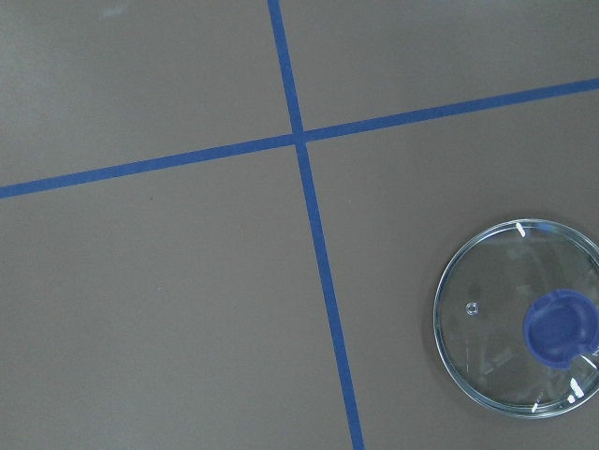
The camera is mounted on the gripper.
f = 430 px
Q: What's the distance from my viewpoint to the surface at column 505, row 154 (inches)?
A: Around 15.7 inches.
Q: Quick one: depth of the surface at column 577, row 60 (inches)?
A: Around 15.8 inches.
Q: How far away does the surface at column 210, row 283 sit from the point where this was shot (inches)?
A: Around 15.4 inches.
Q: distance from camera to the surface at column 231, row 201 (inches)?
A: Around 15.5 inches.
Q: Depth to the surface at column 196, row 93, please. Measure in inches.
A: Around 15.6 inches.
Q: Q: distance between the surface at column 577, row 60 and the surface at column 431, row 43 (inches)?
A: Around 5.4 inches.
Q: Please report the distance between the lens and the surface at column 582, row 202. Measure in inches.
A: Around 15.7 inches.
